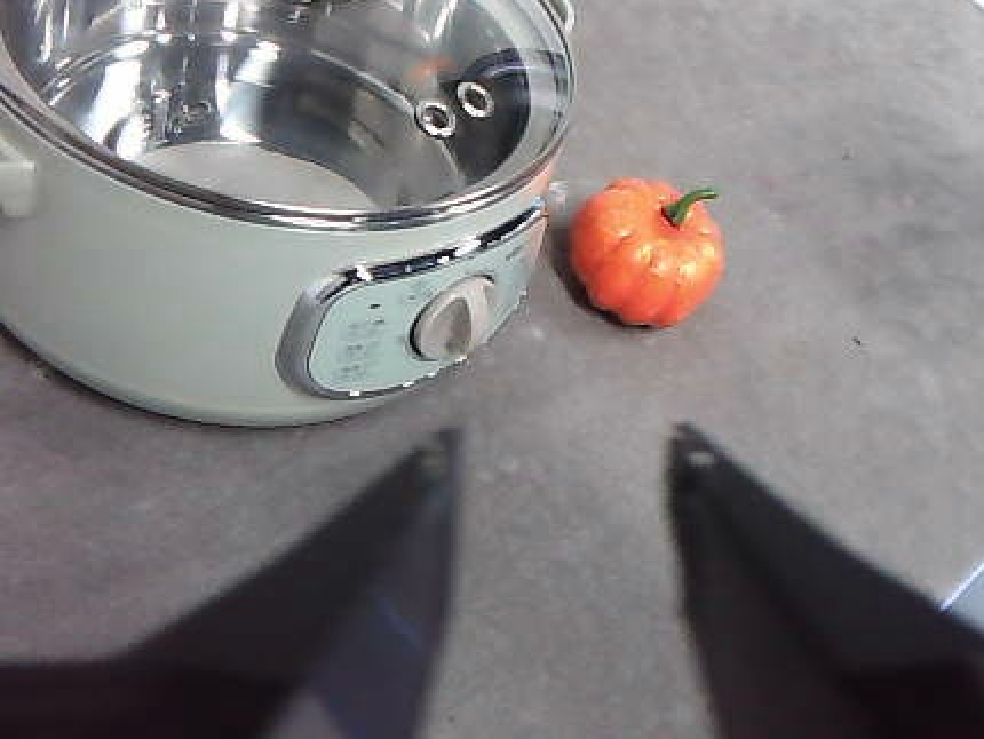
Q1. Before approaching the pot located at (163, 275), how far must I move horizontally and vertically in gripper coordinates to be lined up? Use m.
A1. Go 0.136 m to the left and 0.060 m down.

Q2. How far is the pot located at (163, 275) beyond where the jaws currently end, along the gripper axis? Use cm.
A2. 21.4 cm along the approach axis.

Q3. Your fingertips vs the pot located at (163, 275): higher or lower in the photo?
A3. In the photo, the fingertips appear lower than the pot located at (163, 275).

